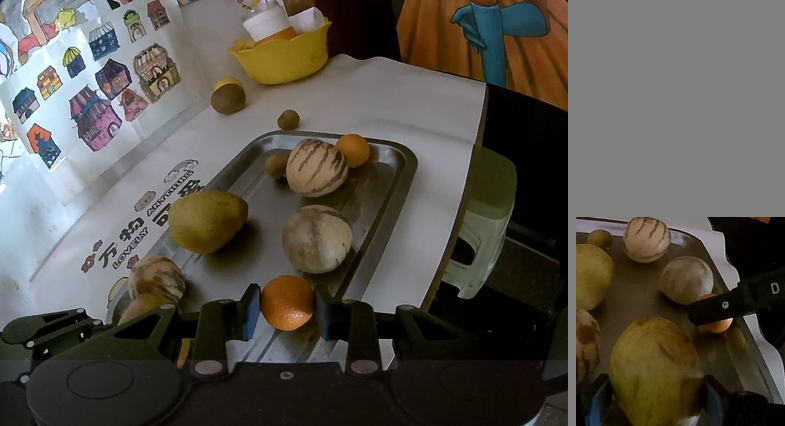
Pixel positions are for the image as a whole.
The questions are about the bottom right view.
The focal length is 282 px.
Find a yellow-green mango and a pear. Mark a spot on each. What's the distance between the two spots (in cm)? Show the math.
Yellow-green mango: at (657, 383), depth ~ 12.5 cm
Pear: at (580, 276), depth ~ 19.9 cm
Difference in the image plane ~ 8.2 cm
Depth difference = 19.9 - 12.5 = 7.4 cm
Total distance = sqrt(difference in the image plane**2 + depth difference**2) = sqrt(8.2**2 + 7.4**2) = 11.0 cm
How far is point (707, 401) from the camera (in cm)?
12.7
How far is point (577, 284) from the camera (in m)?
0.200
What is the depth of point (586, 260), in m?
0.203
